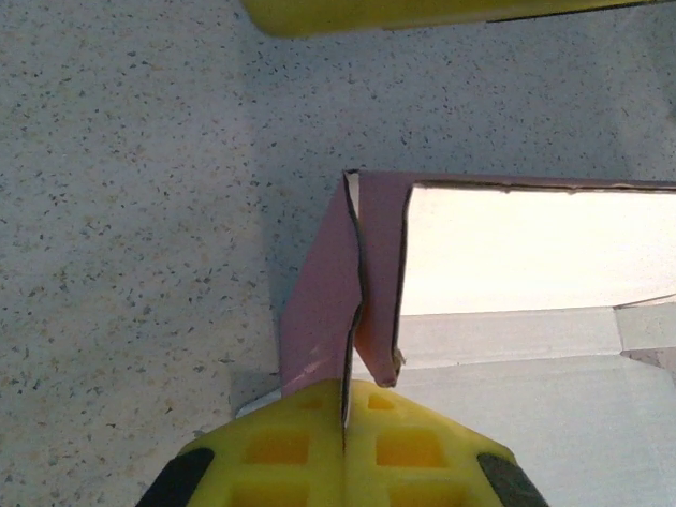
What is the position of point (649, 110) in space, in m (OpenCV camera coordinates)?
(0.254, -0.116, 0.337)

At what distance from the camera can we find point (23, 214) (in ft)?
0.62

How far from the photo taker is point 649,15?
0.40 metres

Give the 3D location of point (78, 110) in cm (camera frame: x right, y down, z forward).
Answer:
(-13.4, -7.4, 21.4)

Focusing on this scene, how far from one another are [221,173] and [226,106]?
45 mm

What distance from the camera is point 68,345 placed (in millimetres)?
172

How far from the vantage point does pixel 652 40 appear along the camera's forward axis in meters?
0.38

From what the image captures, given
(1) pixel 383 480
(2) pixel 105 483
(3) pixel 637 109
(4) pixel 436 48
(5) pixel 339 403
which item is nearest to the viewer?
(1) pixel 383 480

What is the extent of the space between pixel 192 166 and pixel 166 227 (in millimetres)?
37

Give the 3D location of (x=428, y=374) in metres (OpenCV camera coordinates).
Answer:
(0.045, 0.060, 0.206)

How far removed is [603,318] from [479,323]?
0.272ft

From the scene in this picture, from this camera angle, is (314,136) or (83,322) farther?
(314,136)

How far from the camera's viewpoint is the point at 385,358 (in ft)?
0.29

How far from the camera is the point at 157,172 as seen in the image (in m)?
0.21

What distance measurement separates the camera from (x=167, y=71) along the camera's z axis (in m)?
0.24

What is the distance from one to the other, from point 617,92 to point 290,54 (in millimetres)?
268

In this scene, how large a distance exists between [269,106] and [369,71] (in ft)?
0.25

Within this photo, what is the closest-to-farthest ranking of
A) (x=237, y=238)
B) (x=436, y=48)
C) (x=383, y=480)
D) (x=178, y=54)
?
1. (x=383, y=480)
2. (x=237, y=238)
3. (x=178, y=54)
4. (x=436, y=48)

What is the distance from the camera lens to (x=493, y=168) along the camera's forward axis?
0.883 ft

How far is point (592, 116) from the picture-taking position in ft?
1.04

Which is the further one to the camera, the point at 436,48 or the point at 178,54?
the point at 436,48

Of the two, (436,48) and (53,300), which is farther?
(436,48)

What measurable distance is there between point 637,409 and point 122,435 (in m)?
0.26
